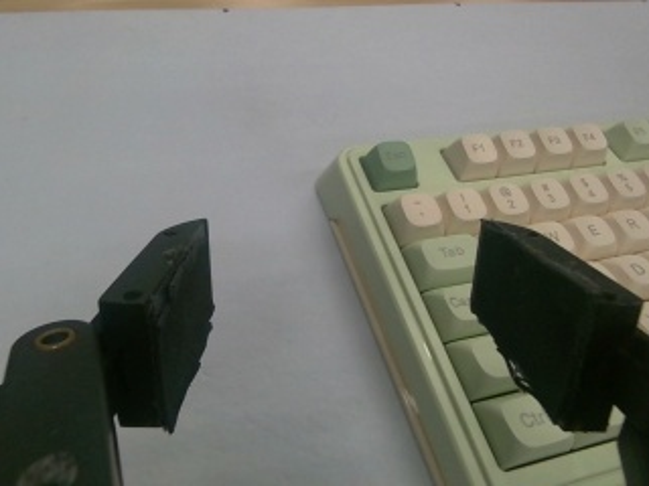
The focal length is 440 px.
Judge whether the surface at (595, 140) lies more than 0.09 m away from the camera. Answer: yes
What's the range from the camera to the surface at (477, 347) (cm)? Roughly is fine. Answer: The depth is 13 cm.
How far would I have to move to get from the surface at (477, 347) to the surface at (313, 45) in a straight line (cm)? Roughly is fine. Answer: ~25 cm
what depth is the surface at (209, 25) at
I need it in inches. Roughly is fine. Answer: About 12 in from the camera.
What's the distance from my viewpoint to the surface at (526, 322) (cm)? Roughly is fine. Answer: Around 9 cm.
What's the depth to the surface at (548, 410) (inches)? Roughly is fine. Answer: I'd estimate 3 in.
